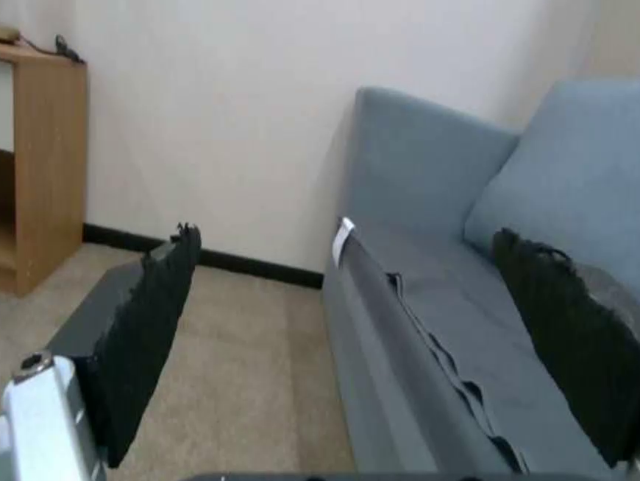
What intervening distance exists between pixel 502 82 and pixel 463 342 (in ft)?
3.414

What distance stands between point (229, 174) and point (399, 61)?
0.653m

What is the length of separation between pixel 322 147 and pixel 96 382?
1227 millimetres

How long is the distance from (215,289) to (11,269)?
51.8 centimetres

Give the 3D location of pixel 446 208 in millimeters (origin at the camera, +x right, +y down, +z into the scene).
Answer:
(412, -77, 1174)

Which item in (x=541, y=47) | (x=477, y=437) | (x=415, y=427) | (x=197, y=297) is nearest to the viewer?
(x=477, y=437)

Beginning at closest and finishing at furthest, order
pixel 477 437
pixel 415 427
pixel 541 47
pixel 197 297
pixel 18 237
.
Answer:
1. pixel 477 437
2. pixel 415 427
3. pixel 18 237
4. pixel 197 297
5. pixel 541 47

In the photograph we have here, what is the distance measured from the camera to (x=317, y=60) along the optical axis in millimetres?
1196

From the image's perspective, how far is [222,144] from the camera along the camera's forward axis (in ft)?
3.980

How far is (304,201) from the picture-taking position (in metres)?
1.297

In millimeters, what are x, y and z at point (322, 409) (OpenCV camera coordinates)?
(6, 303, 855)

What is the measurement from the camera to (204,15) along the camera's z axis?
1.122 meters

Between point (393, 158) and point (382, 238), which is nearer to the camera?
point (382, 238)

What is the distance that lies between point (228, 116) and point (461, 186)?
2.586 feet

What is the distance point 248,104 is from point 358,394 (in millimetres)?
807

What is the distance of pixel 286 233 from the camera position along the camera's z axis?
131.3 cm

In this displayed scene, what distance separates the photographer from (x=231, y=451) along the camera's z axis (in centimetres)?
69.6

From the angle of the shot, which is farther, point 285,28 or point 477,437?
point 285,28

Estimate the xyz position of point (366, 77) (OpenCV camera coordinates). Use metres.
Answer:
(0.160, -0.417, 1.230)

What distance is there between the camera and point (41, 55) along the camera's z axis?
894 millimetres

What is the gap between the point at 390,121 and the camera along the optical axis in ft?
3.746

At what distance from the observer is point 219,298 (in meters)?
1.137

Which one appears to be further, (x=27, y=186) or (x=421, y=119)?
(x=421, y=119)
